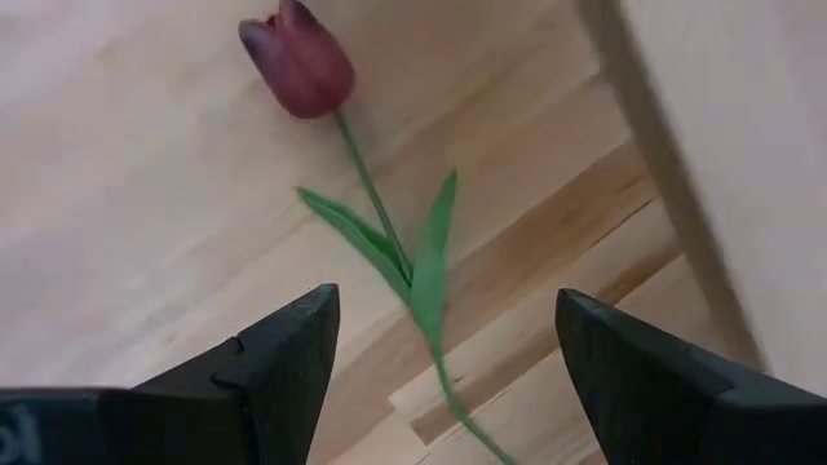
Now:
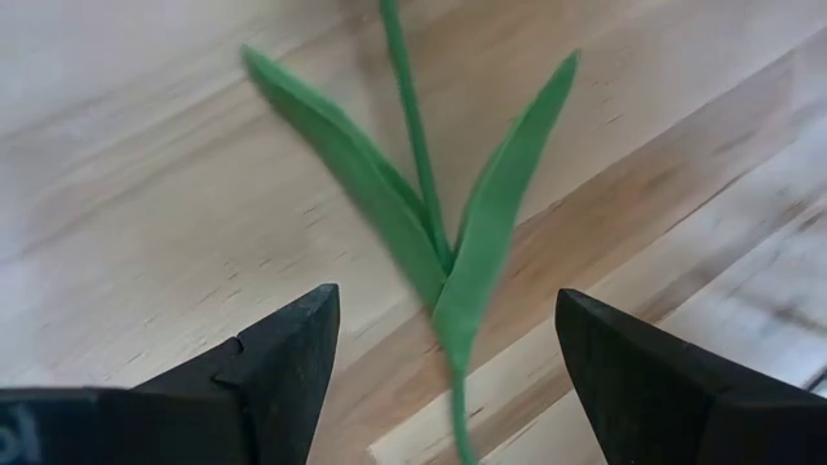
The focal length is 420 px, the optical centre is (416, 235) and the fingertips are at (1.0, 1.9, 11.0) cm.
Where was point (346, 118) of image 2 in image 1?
[351, 211]
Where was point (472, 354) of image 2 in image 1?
[443, 339]
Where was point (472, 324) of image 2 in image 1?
[436, 320]
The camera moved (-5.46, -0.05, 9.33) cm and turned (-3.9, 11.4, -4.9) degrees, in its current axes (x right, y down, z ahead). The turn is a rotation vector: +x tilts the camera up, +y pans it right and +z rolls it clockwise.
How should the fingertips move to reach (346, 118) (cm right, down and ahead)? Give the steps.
In image 1: (351, 211)
Lens distortion: small
Without the rotation = (351, 211) rotated by (3.9, -11.4, 4.9) degrees = (265, 171)
Disparity in x = 265 - 346 = -81 px
Pixels from centre = 265 - 416 = -151 px
Depth = (focal length × move right - pixels from centre × move ahead) / disparity = (420 × (-5.46) - (-151) × 9.33) / (-81) = (-2293.2 - (-1408.83)) / (-81) = -884.37 / (-81) = 10.9 cm
Right of the camera = (x - centre x) × depth / focal length = (346 - 416) × 10.9 / 420 = -1.8 cm
Down from the camera = (y - centre y) × depth / focal length = (118 - 235) × 10.9 / 420 = -3.0 cm
Offset = (right, down, depth) - fingertips = (-1.8, -3.0, 10.9) - (1.0, 1.9, 11.0) = (-2.8, -4.9, -0.1) cm
Between the fingers? no
